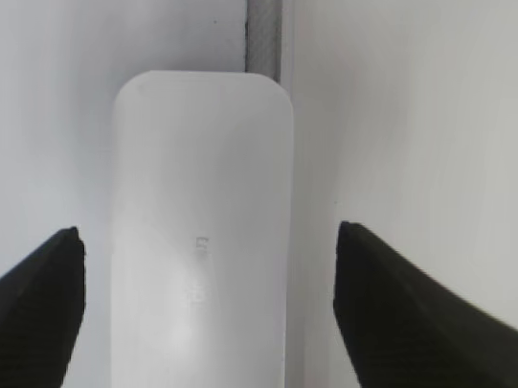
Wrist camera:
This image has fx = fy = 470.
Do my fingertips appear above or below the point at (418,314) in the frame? above
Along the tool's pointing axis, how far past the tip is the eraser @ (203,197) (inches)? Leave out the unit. 2
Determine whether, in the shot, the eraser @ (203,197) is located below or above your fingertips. above
